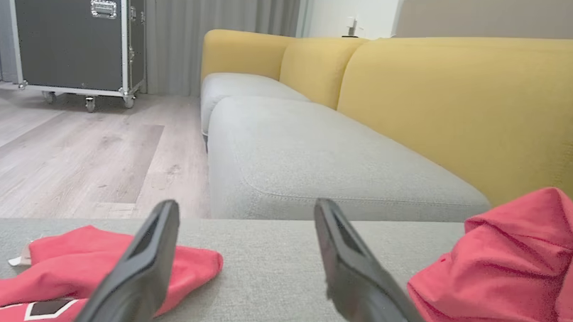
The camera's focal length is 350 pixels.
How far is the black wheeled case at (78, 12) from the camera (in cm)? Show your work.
Physical size ≈ 71.9 cm
Edge pixels: (15, 12), (131, 12)
Size in pixels = 131 − 15 = 116 px
Distance = focal length × physical size ÷ size in pixels = 350 × 71.9 ÷ 116 = 216.9 cm
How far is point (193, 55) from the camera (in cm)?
343.2
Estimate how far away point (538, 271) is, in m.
0.244
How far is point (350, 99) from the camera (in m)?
1.543
